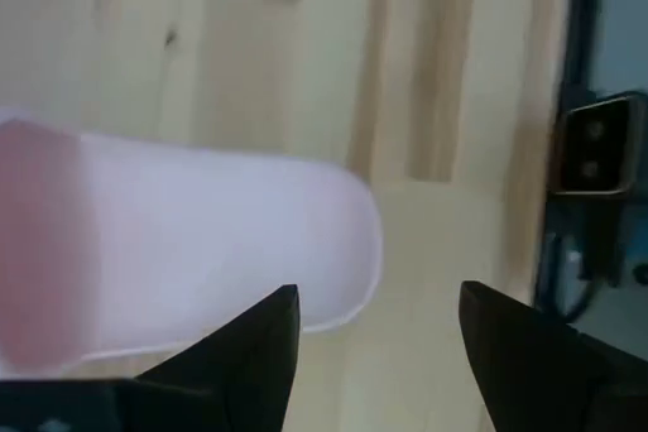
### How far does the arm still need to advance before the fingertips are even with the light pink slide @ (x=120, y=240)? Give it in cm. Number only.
7.2

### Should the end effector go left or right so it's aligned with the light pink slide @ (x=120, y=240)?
left

